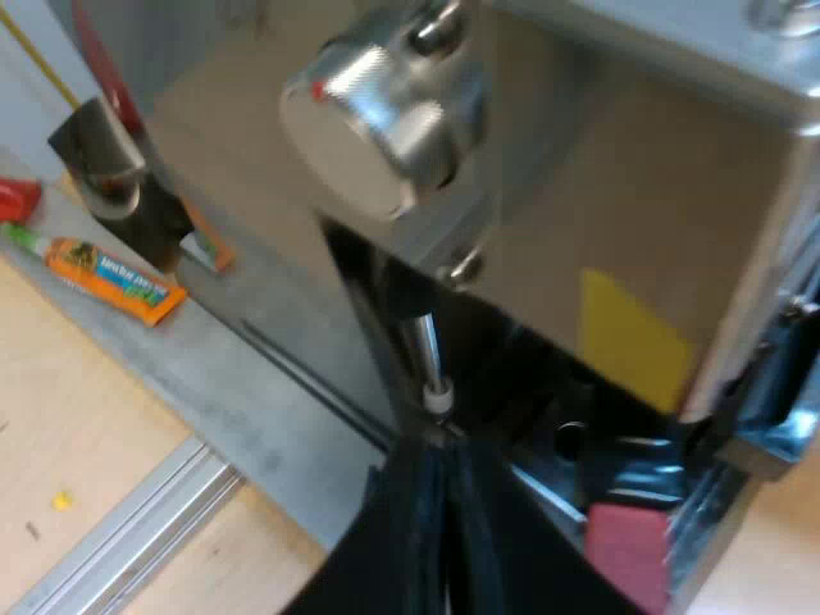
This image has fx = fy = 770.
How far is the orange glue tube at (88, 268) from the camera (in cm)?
42.2
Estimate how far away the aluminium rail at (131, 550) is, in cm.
39.0
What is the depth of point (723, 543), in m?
0.37
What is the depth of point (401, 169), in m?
0.15
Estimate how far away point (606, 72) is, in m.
0.12
